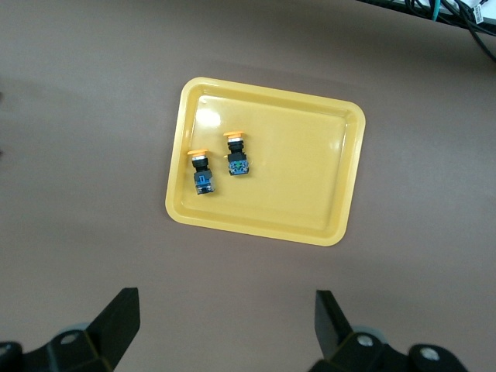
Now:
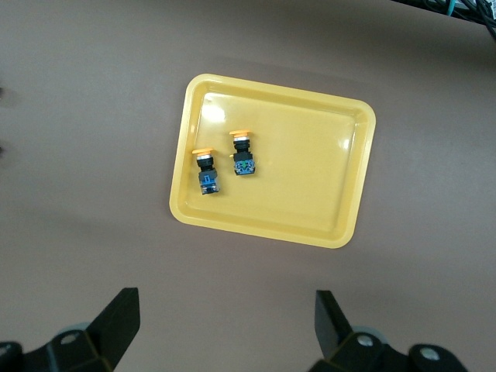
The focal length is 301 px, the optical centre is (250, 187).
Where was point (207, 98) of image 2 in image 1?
[201, 100]
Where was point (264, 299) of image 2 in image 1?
[259, 297]
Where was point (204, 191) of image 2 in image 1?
[200, 191]
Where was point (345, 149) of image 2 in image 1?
[336, 149]
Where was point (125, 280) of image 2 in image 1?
[124, 281]
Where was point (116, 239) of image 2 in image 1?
[113, 239]
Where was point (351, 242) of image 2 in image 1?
[344, 240]
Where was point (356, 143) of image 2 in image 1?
[346, 143]
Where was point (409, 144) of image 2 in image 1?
[398, 144]
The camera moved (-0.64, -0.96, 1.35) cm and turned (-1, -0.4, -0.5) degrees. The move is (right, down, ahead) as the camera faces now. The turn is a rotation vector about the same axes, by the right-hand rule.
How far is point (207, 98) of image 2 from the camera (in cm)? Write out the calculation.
Same point in image 1: (201, 100)
Lens distortion: small
Corrected for the turn = (201, 100) rotated by (1, 0.4, 0.5) degrees = (204, 94)
Disparity in y = 94 − 98 = -4 px, too small to triangulate
Depth by eye ≈ 54.4 cm
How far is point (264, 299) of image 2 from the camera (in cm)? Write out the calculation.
Same point in image 1: (259, 297)
Lens distortion: small
Corrected for the turn = (259, 297) rotated by (1, 0.4, 0.5) degrees = (260, 291)
Disparity in y = 291 − 299 = -8 px, too small to triangulate
Depth by eye ≈ 57.4 cm
